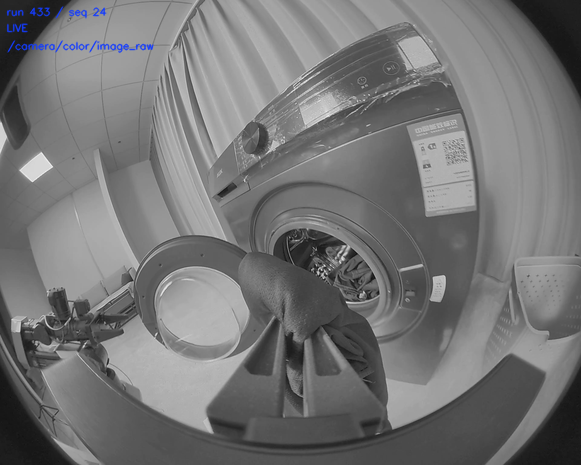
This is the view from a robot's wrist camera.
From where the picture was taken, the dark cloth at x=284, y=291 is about 8.2 centimetres away.
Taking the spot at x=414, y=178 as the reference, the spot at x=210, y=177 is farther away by 29.7 centimetres.
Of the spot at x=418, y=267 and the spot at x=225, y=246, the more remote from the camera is the spot at x=225, y=246.
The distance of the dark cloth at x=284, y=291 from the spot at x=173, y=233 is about 428.0 centimetres.
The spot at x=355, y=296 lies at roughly 44.2 centimetres from the camera.
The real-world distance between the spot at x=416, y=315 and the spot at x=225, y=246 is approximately 48.0 centimetres.
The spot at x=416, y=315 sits 22.5 centimetres from the camera.
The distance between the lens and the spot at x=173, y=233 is 327.9 centimetres.
